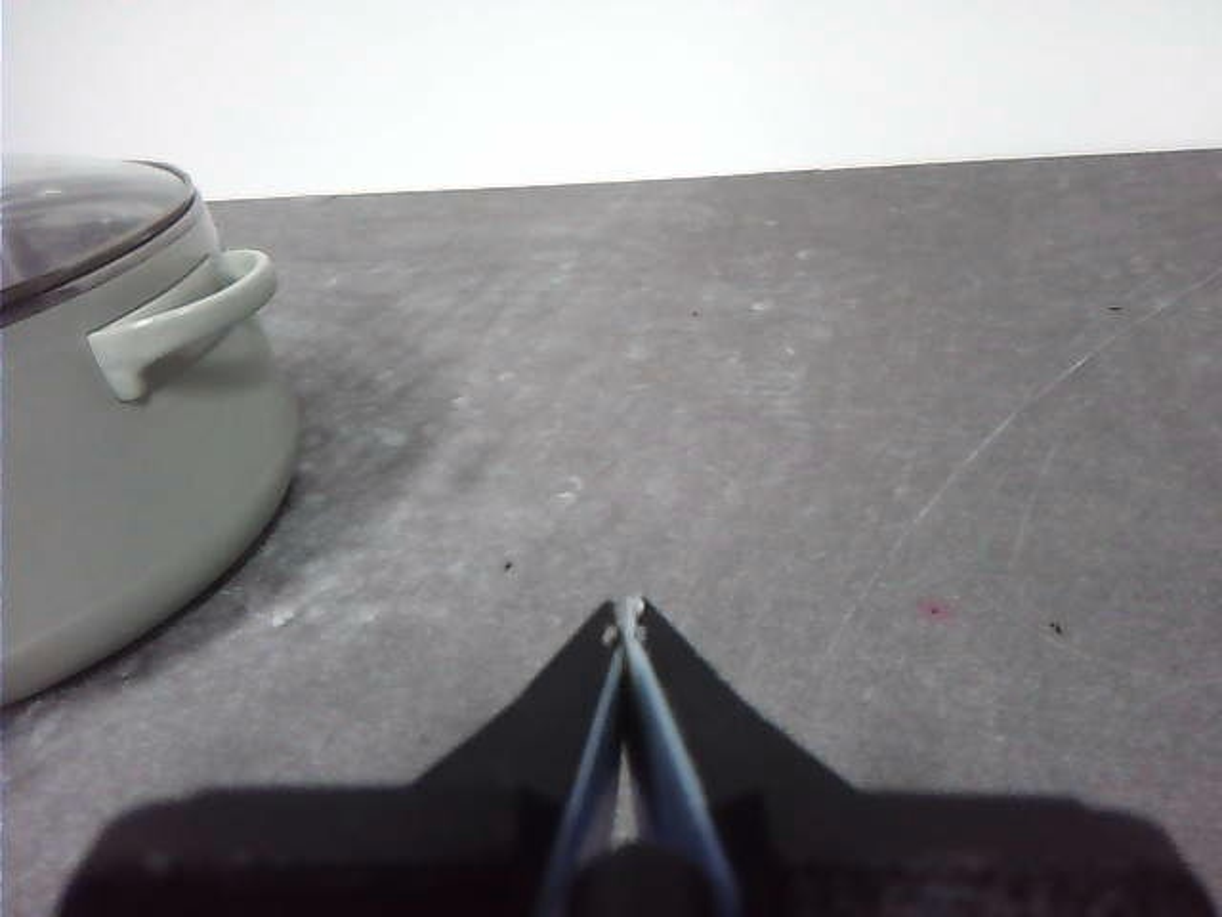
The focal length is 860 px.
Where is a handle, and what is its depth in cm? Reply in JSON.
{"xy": [180, 323], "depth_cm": 27.5}
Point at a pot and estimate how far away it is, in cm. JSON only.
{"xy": [149, 409], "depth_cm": 29.1}
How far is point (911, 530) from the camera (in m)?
0.328
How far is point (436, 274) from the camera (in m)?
0.639
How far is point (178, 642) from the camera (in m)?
0.327
